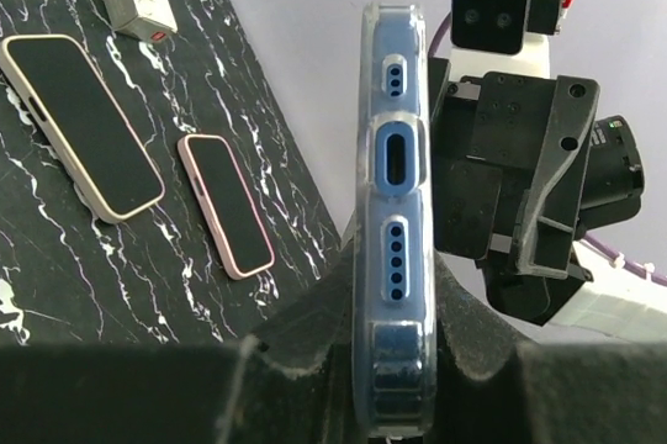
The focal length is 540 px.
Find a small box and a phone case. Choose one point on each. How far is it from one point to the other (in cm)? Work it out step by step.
Small box: pixel (142, 20), depth ≈ 50.2 cm
Phone case: pixel (392, 357), depth ≈ 8.1 cm
Difference in the image plane ≈ 30.7 cm
Depth difference = 50.2 - 8.1 = 42.1 cm
Total distance = √(difference in the image plane² + depth difference²) = √(30.7² + 42.1²) = 52.1 cm
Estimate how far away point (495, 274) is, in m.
0.368
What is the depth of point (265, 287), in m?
0.564
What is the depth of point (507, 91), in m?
0.284
